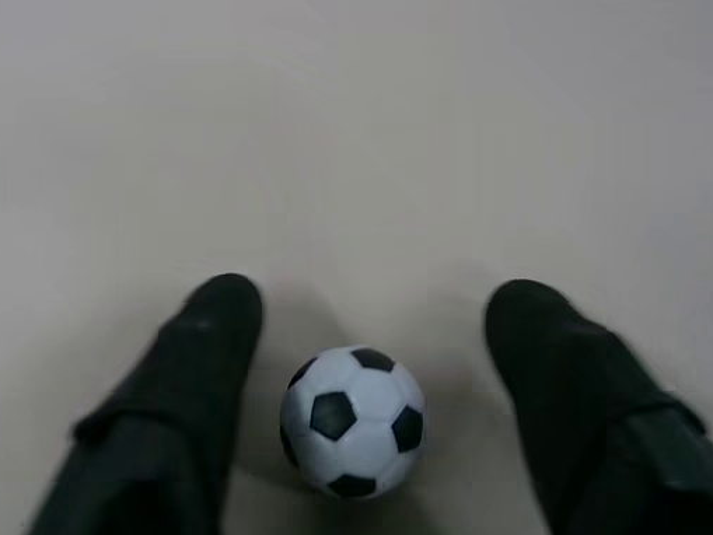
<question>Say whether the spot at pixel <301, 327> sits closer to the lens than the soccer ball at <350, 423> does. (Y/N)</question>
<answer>N</answer>
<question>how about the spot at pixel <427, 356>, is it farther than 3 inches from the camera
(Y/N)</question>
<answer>Y</answer>
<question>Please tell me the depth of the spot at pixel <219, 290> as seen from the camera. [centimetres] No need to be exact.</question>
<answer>10 centimetres</answer>
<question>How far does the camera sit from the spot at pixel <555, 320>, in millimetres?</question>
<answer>90 millimetres</answer>
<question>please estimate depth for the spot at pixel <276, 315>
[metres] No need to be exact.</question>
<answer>0.11 metres</answer>
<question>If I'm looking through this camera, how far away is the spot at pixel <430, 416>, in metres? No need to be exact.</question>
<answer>0.10 metres</answer>
